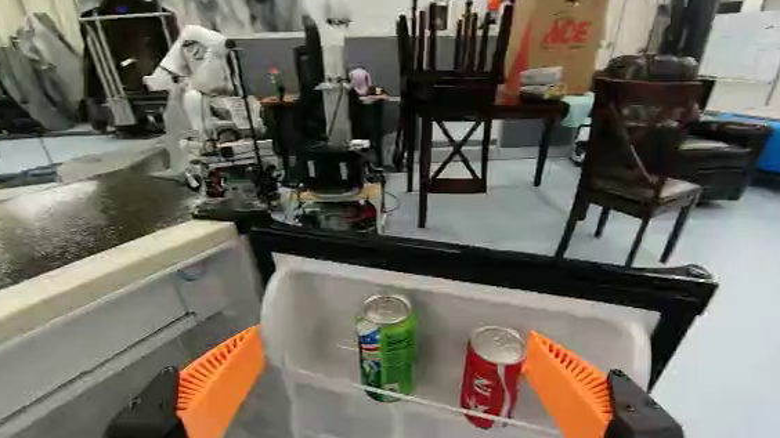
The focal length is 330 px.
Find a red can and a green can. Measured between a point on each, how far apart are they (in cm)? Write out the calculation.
Red can: pixel (494, 375), depth ≈ 30.1 cm
Green can: pixel (386, 343), depth ≈ 32.7 cm
Offset in the image plane ≈ 10.2 cm
Depth offset = 32.7 - 30.1 = 2.6 cm
Total distance = √(offset in the image plane² + depth offset²) = √(10.2² + 2.6²) = 10.5 cm
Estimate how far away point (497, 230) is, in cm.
215.0
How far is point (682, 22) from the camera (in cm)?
284.3
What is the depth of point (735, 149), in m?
2.165
